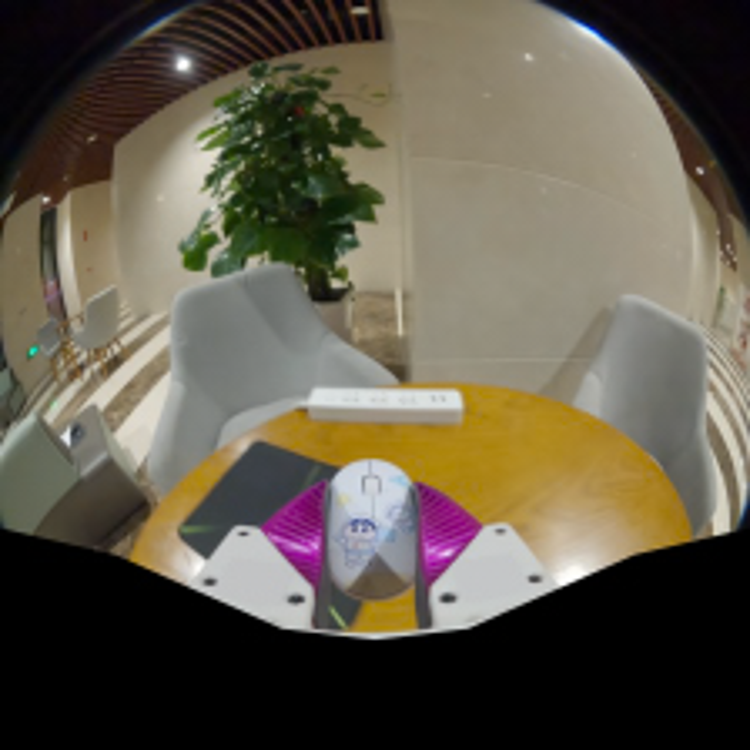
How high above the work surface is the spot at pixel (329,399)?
0.027 meters

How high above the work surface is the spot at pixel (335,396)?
0.026 meters

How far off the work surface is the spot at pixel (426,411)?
0.021 meters

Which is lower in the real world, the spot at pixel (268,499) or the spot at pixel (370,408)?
the spot at pixel (268,499)

